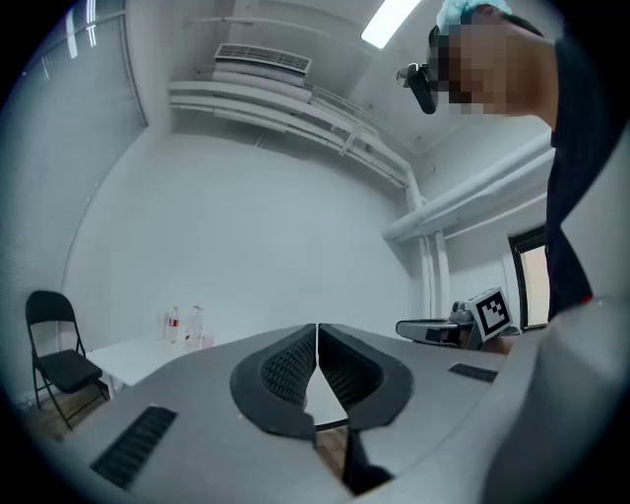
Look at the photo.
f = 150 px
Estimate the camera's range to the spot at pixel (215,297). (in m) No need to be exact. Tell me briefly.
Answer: The camera is 0.9 m from the spot at pixel (215,297).
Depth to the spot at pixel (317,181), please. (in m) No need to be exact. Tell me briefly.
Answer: Maybe 1.5 m.
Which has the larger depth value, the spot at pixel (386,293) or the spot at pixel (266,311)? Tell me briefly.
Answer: The spot at pixel (386,293) is farther.
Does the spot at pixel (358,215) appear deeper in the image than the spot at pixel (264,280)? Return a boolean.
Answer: True
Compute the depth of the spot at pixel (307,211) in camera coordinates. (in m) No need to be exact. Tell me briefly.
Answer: It's 1.4 m away.
